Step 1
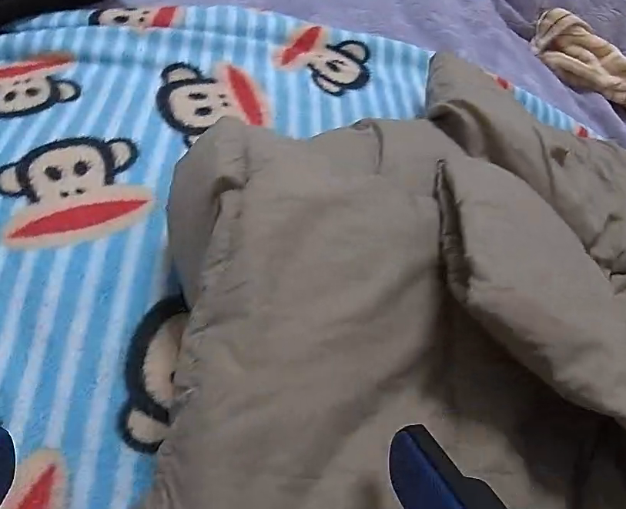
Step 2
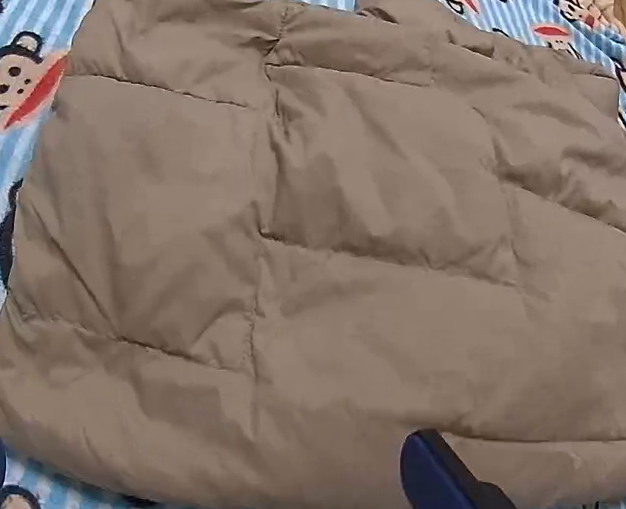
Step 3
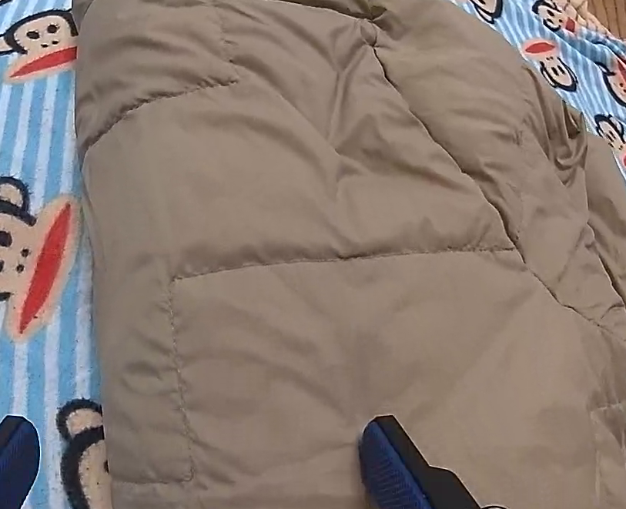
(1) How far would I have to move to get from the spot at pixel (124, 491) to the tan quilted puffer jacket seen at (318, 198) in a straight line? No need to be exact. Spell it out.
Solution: eleven centimetres
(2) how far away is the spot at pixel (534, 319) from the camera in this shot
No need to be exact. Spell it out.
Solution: sixteen centimetres
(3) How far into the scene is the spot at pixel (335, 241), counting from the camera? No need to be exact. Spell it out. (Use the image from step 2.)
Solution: twenty centimetres
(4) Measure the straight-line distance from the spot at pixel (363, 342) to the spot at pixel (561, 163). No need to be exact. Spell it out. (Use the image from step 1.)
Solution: twenty-three centimetres
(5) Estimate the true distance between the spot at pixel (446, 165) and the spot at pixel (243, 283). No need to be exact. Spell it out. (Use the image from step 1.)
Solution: ten centimetres
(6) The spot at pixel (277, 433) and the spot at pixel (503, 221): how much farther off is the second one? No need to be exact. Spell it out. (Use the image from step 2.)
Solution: four centimetres
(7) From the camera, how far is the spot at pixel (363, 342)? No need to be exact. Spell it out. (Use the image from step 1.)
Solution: fifteen centimetres
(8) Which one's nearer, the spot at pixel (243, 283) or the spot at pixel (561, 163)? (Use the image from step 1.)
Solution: the spot at pixel (243, 283)
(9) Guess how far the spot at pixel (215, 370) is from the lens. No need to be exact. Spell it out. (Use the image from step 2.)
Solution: eighteen centimetres
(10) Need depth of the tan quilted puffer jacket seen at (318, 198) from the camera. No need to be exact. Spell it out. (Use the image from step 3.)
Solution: fifteen centimetres
